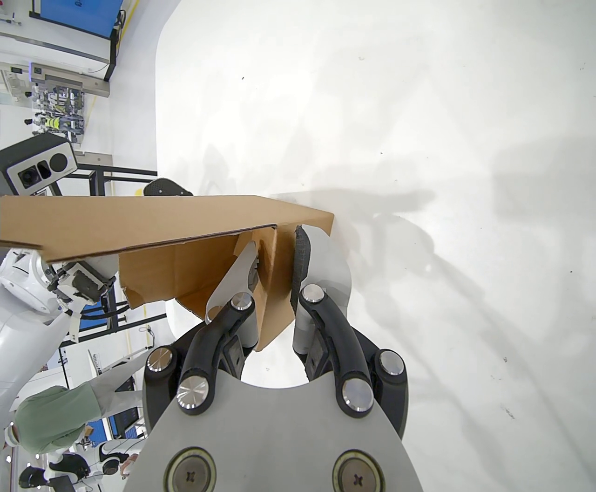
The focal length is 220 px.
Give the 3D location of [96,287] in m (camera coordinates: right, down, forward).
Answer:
(-0.168, 0.043, 0.194)

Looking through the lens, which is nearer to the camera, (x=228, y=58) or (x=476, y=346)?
(x=476, y=346)

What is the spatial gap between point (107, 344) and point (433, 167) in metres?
4.533

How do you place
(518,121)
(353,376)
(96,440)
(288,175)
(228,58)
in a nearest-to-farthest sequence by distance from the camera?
(353,376) → (518,121) → (288,175) → (228,58) → (96,440)

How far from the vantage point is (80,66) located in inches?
122.63

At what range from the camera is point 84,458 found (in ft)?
5.833

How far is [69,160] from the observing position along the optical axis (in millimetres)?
199

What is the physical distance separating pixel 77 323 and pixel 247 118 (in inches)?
11.21

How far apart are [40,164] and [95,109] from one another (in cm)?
499.3

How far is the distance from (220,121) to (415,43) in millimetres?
216

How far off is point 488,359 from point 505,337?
0.051 ft

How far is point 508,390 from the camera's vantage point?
104 mm

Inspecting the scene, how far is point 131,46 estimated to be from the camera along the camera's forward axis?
258.6 centimetres

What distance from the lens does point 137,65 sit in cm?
245.0

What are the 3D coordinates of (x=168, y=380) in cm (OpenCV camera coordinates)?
(-3.5, 4.2, 6.6)

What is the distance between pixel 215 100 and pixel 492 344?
1.110 ft

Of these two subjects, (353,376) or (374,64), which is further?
(374,64)

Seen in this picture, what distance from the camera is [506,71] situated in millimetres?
94

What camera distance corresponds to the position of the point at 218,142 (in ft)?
0.900

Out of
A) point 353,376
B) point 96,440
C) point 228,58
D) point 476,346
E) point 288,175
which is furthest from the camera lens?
point 96,440

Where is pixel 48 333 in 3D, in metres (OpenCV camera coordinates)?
(-0.292, 0.116, 0.258)

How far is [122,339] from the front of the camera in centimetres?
334.6

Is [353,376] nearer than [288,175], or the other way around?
[353,376]
